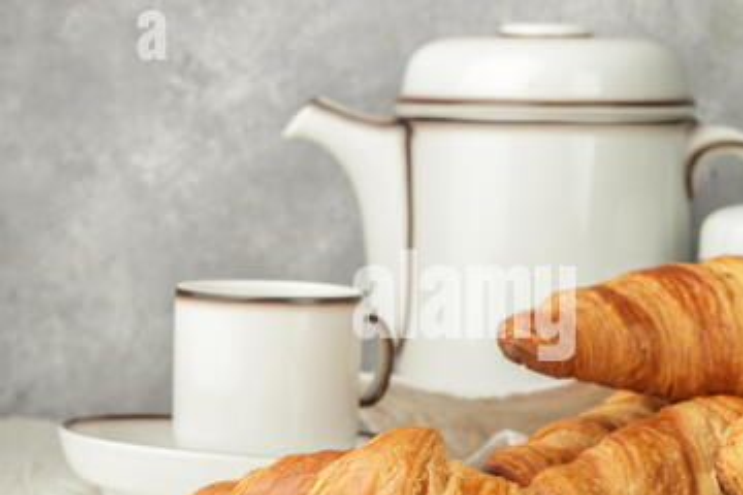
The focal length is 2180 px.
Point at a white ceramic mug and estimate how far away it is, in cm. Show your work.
Location: (271, 366)
Endpoints: (174, 366), (391, 368)
Apparent size = √((391 - 174)² + (368 - 366)²) = 217 px
Actual size ≈ 8.4 cm
Depth = focal length · actual size / apparent size = 2180 · 8.4 / 217 = 84.4 cm
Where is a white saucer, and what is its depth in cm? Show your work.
Location: (145, 460)
Endpoints: (62, 444), (269, 463)
Apparent size = √((269 - 62)² + (463 - 444)²) = 208 px
Actual size ≈ 7.9 cm
Depth = focal length · actual size / apparent size = 2180 · 7.9 / 208 = 82.8 cm
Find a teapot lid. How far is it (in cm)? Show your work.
Location: (545, 77)
Endpoints: (405, 77), (686, 79)
Apparent size = √((686 - 405)² + (79 - 77)²) = 281 px
Actual size ≈ 11.9 cm
Depth = focal length · actual size / apparent size = 2180 · 11.9 / 281 = 92.3 cm
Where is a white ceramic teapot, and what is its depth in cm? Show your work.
Location: (525, 176)
Endpoints: (368, 234), (735, 130)
Apparent size = √((735 - 368)² + (234 - 130)²) = 381 px
Actual size ≈ 16.3 cm
Depth = focal length · actual size / apparent size = 2180 · 16.3 / 381 = 93.3 cm
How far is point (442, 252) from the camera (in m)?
0.94
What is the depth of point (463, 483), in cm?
73.3
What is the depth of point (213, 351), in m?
0.84
